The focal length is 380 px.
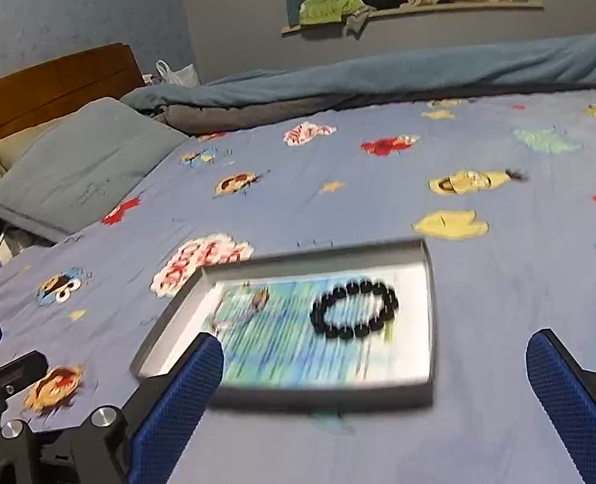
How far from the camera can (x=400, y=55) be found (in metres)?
1.105

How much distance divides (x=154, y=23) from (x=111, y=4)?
373 millimetres

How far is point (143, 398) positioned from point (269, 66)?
2504 mm

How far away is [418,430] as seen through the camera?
0.784ft

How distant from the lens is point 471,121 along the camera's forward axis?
2.631 ft

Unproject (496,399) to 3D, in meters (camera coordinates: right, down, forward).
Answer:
(0.142, 0.120, 0.236)

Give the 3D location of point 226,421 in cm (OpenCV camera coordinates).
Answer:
(-6.8, 15.6, 30.3)

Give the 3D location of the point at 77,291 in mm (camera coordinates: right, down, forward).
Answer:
(-395, 87, 585)

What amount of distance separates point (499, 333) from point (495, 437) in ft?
0.348

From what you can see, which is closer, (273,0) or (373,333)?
(373,333)

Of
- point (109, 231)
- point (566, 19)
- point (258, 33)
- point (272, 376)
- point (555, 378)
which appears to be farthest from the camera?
point (258, 33)

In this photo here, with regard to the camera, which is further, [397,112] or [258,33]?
[258,33]

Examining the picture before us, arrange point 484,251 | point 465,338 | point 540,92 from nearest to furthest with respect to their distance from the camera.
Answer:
1. point 465,338
2. point 484,251
3. point 540,92

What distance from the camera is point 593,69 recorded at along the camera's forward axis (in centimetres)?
80.3

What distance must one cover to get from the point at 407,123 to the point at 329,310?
2.248ft

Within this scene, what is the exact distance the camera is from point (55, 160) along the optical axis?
0.939 metres

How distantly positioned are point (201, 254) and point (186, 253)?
3.0cm

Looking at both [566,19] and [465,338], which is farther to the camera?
[566,19]

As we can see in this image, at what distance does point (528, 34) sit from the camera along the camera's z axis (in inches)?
66.79

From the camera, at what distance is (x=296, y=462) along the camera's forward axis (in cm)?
24.9

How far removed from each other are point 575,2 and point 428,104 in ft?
5.372

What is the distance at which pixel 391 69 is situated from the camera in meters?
1.095

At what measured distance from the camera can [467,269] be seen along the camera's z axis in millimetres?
375
